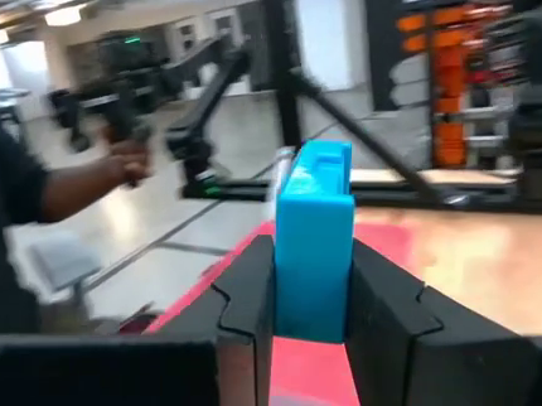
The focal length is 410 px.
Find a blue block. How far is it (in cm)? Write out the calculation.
Pixel: (314, 232)
Edges: (274, 237), (352, 242)
Apparent size = √((352 − 274)² + (242 − 237)²) = 78 px
Real size ≈ 1.6 cm
Distance = focal length × real size / apparent size = 410 × 1.6 / 78 = 8.4 cm
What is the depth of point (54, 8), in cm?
455.0
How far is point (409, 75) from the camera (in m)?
2.486
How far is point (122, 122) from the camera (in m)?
0.617
